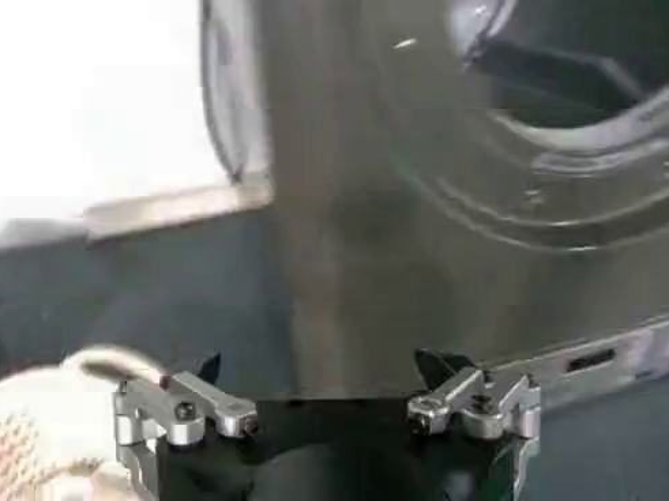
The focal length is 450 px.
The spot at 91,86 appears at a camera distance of 91.8 centimetres.
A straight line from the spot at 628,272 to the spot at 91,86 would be 100.1 centimetres long.
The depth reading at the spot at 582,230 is 45.4 centimetres.
